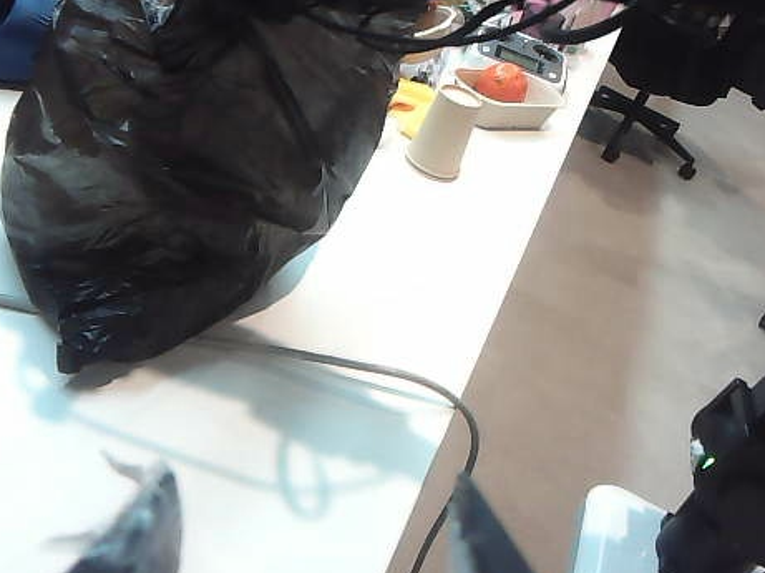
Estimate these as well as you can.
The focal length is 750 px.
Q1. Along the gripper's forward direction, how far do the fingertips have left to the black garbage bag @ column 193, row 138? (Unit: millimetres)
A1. 379 mm

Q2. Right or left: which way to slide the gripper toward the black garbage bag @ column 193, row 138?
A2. Left

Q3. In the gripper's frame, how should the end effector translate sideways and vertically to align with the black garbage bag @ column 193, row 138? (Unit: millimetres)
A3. 119 mm to the left and 122 mm down

